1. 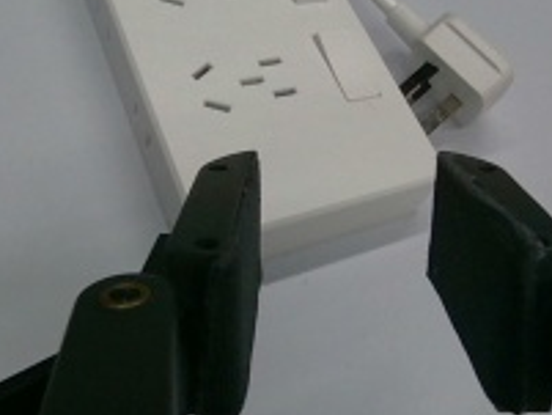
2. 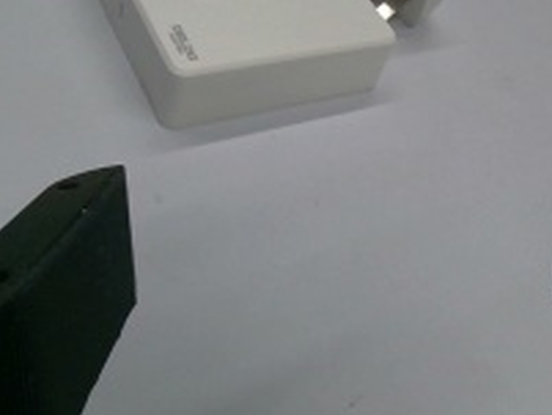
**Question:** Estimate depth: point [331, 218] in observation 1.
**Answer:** 18.4 centimeters

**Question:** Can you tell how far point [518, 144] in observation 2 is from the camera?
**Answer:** 23.3 centimeters

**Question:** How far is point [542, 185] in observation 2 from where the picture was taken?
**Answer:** 22.4 centimeters

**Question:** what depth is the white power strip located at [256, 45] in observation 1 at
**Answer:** 20.0 centimeters

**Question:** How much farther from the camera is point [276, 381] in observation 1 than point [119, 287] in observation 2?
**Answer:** 7.7 centimeters

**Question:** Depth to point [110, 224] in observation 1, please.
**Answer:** 18.5 centimeters

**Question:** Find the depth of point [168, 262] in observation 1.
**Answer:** 8.0 centimeters

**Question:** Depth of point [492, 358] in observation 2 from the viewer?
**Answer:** 17.7 centimeters

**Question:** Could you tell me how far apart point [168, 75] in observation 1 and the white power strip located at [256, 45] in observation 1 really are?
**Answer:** 3.3 centimeters

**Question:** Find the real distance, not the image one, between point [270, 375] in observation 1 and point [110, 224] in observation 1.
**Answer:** 6.6 centimeters

